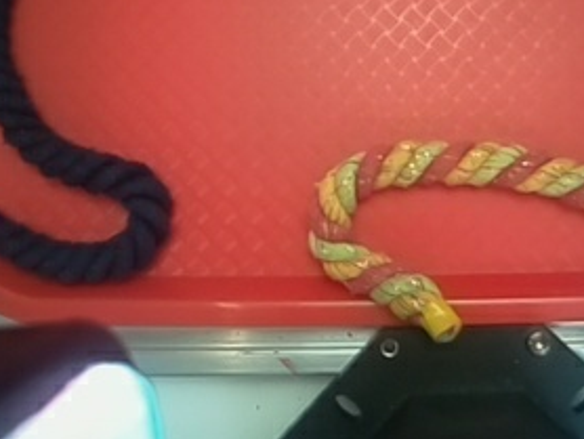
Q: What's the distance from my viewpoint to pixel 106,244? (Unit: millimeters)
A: I'd say 300 mm.
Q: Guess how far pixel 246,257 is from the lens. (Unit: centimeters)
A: Somewhere near 30.0 cm.
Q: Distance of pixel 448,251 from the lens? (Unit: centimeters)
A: Somewhere near 28.7 cm.
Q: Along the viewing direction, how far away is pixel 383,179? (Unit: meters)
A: 0.284 m.
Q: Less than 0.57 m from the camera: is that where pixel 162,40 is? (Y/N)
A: Y
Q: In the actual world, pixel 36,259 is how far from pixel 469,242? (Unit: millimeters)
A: It's about 177 mm.
